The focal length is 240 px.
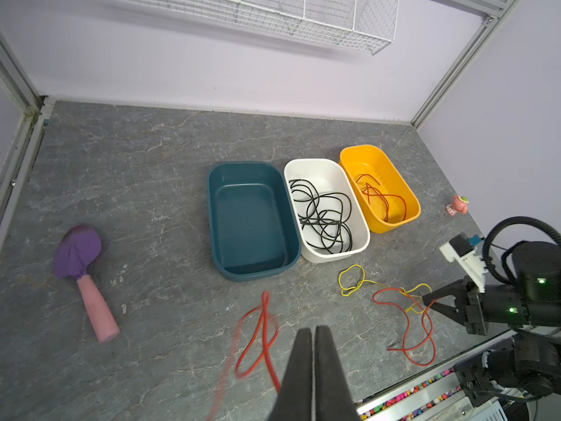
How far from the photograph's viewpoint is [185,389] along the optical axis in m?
0.385

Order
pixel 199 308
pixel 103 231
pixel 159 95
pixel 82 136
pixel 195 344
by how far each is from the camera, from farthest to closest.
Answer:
pixel 159 95 → pixel 82 136 → pixel 103 231 → pixel 199 308 → pixel 195 344

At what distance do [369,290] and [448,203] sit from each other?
448 mm

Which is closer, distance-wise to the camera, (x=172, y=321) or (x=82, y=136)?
(x=172, y=321)

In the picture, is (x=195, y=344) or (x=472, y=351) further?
(x=472, y=351)

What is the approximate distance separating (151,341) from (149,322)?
2.7 cm

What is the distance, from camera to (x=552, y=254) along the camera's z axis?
27.7cm

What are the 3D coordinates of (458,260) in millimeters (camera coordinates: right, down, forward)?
(313, 82, 382)

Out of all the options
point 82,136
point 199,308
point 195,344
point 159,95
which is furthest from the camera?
point 159,95

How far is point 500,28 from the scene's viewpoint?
646mm

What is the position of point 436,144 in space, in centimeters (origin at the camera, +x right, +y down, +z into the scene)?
(62.1, -24.5, 87.6)

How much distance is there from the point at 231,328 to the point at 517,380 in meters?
0.540

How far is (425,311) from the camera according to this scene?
50.7cm

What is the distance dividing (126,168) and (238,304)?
0.369 m

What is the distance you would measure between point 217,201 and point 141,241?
155 mm

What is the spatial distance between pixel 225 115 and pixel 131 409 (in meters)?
0.623

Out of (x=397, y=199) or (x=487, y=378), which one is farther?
(x=397, y=199)

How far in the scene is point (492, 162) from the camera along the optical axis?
69.2cm

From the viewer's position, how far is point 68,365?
0.380 m

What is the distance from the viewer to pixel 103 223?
1.608ft

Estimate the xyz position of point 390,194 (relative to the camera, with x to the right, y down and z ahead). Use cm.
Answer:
(32.8, -4.4, 66.6)

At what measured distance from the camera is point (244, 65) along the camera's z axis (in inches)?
25.85

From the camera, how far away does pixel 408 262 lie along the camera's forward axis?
57.4cm
